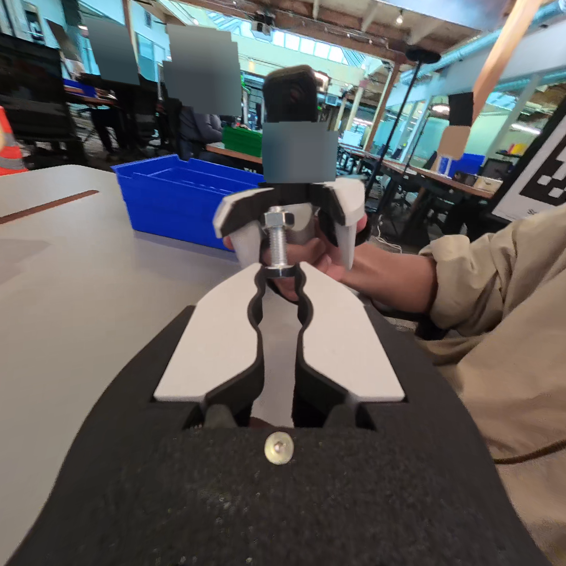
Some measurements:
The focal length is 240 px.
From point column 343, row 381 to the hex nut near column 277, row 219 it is 8.5 centimetres.
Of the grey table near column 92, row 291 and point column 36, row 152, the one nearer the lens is the grey table near column 92, row 291.
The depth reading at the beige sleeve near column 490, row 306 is 34.9 centimetres.
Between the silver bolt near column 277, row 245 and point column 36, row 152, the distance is 348.7 centimetres.
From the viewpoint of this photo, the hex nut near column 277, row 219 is 12.2 centimetres away.
